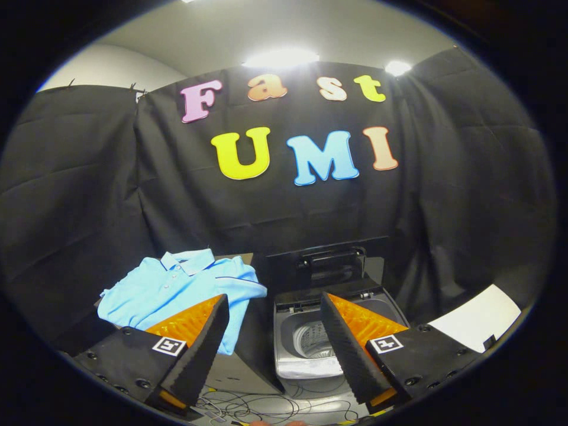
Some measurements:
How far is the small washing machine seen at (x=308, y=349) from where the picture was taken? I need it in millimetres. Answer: Roughly 451 millimetres.
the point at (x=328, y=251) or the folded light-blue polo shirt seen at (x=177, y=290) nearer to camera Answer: the folded light-blue polo shirt seen at (x=177, y=290)
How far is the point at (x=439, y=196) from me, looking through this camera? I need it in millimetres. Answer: 827 millimetres.
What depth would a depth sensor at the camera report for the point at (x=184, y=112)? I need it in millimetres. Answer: It's about 906 millimetres away.
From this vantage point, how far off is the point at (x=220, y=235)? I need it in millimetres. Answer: Around 1041 millimetres.
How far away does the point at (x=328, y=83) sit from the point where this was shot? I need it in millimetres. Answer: It's roughly 914 millimetres from the lens.
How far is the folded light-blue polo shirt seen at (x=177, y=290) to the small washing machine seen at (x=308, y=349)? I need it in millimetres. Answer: ~439 millimetres
